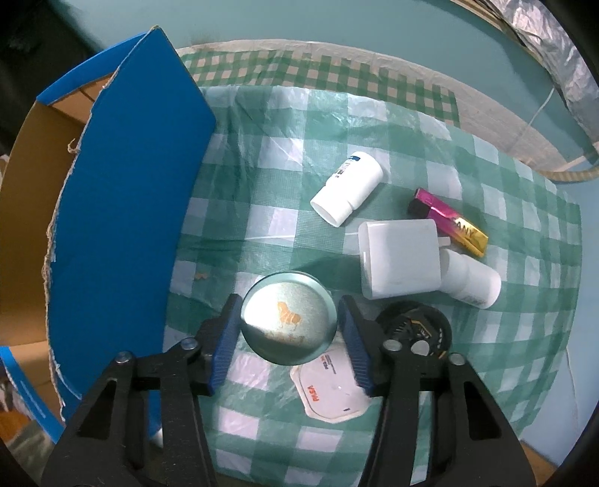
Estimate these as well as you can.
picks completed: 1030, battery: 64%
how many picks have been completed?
1030 picks

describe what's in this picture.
a black two-fingered gripper is around a round tin on a green and white checked tablecloth, with white bottles, a few other small items and a blue cardboard box nearby.

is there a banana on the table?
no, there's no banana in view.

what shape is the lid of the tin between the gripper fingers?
it's round.

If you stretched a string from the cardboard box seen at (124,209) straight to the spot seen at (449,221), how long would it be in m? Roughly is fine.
Approximately 0.22 metres.

